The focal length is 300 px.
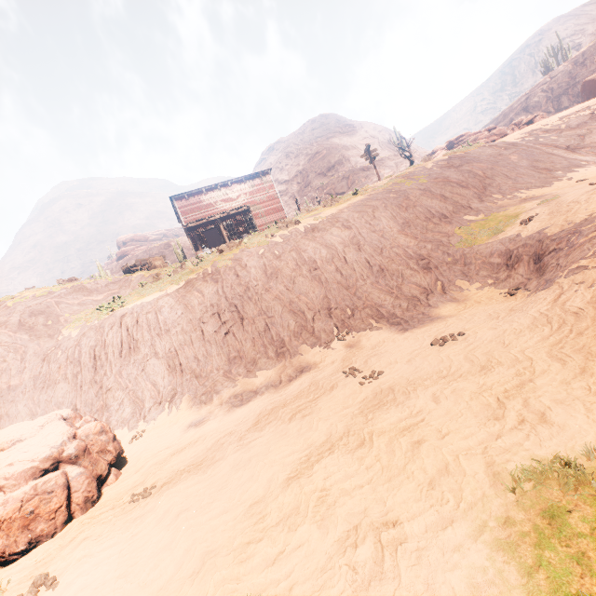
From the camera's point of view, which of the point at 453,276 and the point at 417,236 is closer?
the point at 453,276

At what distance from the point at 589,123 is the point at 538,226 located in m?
21.8

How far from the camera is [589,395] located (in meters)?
3.89

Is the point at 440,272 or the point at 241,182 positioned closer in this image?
the point at 440,272

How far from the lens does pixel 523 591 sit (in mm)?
2238

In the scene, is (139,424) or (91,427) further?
(139,424)

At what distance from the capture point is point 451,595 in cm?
240

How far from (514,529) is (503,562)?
13.5 inches

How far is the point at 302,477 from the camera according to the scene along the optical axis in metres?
4.52

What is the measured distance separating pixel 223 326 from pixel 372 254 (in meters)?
7.05

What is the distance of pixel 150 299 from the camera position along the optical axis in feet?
44.2

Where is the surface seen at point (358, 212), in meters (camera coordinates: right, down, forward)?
(3.11, -4.35, 15.20)

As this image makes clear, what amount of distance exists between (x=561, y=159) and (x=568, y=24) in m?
87.4

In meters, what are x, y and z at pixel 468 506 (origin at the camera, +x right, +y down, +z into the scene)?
(1.75, 2.14, 3.06)

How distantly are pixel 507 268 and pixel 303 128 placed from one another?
241 ft

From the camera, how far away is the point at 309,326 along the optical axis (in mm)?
11562

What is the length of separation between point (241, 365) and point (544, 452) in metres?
9.37

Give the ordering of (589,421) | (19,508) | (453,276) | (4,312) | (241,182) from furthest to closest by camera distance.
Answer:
1. (241,182)
2. (4,312)
3. (453,276)
4. (19,508)
5. (589,421)

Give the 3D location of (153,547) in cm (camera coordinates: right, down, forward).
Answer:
(-211, 362, 434)

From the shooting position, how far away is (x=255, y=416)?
759 centimetres

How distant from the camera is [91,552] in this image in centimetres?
479

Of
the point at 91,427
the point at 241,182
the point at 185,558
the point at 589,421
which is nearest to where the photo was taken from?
the point at 589,421

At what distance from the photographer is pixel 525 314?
21.0 feet
